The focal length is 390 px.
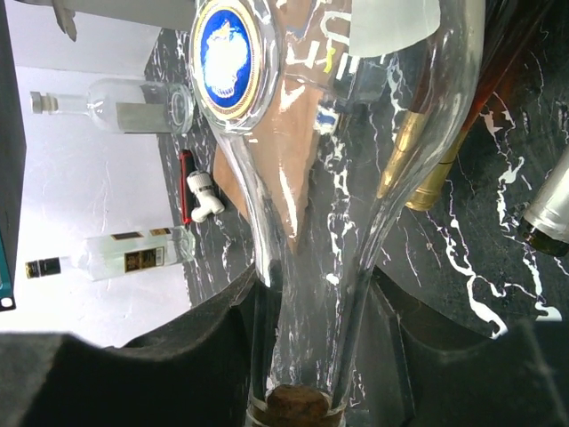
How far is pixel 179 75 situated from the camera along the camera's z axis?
0.762 meters

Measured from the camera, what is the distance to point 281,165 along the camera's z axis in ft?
0.334

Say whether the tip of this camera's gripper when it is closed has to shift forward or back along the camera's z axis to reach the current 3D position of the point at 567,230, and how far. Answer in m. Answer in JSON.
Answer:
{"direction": "forward", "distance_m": 0.023}

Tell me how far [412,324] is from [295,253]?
0.122ft

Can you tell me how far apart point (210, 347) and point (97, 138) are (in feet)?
3.176

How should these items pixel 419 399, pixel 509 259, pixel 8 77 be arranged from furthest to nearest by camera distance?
pixel 8 77 > pixel 509 259 > pixel 419 399

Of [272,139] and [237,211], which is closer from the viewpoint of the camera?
[272,139]

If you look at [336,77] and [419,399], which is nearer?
[419,399]

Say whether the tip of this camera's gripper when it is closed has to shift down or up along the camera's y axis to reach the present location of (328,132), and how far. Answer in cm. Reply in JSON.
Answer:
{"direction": "up", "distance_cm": 4.1}

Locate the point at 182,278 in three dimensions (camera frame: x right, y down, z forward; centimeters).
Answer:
(-23.3, 15.2, 91.4)

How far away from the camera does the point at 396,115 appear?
9.8 cm

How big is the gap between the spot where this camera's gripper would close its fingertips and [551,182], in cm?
12.9

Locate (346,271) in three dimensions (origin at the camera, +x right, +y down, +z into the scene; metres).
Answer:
(0.017, 0.016, 0.106)

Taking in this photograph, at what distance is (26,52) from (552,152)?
0.968 meters

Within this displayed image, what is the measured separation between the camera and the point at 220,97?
10.7cm

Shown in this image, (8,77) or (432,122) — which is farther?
(8,77)

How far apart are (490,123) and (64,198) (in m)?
0.865

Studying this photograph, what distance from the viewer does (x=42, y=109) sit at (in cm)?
63.0

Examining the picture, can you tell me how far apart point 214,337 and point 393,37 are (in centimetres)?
8.0

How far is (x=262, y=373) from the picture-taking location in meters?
0.115

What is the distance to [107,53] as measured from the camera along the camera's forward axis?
0.880m

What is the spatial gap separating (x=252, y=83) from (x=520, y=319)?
0.846 feet

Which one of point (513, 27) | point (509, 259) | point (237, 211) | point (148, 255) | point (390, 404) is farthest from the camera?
point (148, 255)

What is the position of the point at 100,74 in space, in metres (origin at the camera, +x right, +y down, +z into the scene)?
(-0.434, -0.330, 0.952)

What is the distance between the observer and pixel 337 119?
0.097m

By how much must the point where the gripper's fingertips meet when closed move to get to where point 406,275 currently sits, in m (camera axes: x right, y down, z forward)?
(0.099, 0.035, 0.191)

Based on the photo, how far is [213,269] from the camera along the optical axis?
2.420 ft
